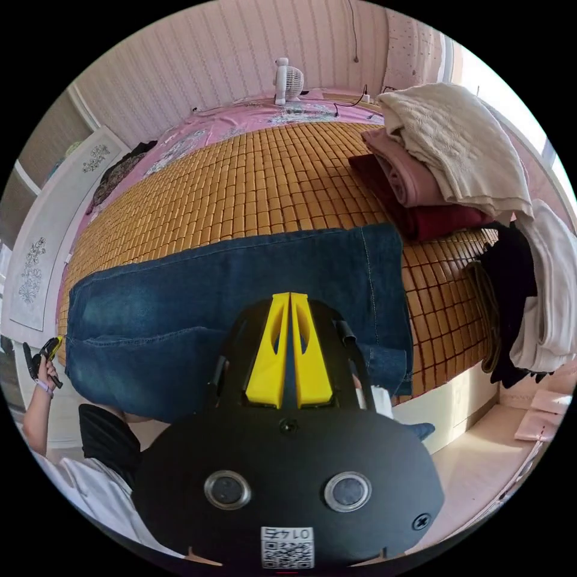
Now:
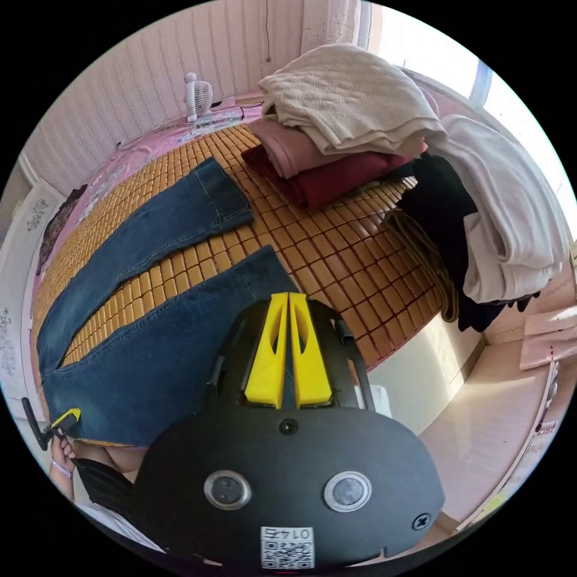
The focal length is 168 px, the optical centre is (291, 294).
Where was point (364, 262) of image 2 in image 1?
[445, 303]
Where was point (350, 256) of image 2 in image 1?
[437, 294]
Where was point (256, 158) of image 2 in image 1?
[365, 168]
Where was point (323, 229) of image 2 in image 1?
[420, 262]
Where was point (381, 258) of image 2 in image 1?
[458, 303]
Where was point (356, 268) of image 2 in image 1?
[438, 306]
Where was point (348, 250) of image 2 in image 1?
[436, 288]
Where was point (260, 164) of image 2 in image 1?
[368, 175]
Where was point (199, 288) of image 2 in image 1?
moved
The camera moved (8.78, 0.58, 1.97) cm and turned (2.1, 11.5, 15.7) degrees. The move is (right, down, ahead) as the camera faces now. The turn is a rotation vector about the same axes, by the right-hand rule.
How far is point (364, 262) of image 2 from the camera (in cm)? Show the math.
Same point in image 1: (445, 303)
Lens distortion: too large to triangulate
Estimated depth ≈ 21.0 cm
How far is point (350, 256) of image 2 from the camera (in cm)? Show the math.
Same point in image 1: (437, 294)
Lens distortion: too large to triangulate
Estimated depth ≈ 21.3 cm
